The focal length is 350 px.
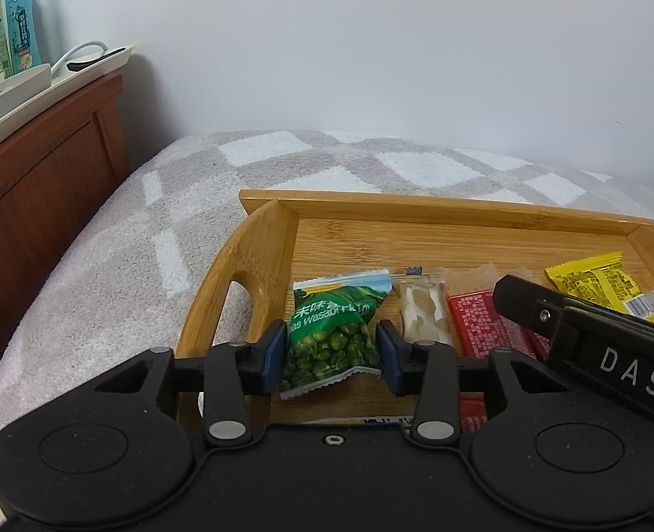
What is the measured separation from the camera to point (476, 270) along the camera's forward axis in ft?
0.67

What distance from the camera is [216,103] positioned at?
1.368 ft

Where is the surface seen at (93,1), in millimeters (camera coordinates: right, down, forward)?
(-326, -353, 302)

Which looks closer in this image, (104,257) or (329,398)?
(329,398)

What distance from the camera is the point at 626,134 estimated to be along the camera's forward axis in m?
0.36

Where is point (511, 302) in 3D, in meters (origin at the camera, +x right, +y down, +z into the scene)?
(0.078, 0.017, 0.136)

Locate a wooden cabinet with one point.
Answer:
(26, 189)

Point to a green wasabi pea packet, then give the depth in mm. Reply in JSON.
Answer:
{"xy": [331, 337], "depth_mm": 147}

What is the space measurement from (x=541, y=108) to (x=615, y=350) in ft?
1.44

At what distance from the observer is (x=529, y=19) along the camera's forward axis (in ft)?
0.96

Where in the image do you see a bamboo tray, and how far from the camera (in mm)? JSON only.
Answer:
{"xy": [383, 208], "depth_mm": 236}

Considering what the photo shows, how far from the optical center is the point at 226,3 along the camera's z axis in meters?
0.32

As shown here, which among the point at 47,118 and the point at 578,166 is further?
the point at 578,166

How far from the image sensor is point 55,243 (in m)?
0.27

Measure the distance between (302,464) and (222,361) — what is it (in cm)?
4.3

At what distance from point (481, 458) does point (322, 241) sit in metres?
0.19

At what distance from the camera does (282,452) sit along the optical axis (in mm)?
57

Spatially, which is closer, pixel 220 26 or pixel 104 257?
pixel 104 257

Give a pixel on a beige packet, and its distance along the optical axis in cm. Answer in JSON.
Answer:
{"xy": [423, 310], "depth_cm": 17.0}

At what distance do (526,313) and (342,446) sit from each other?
0.324ft

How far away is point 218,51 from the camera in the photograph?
366 mm
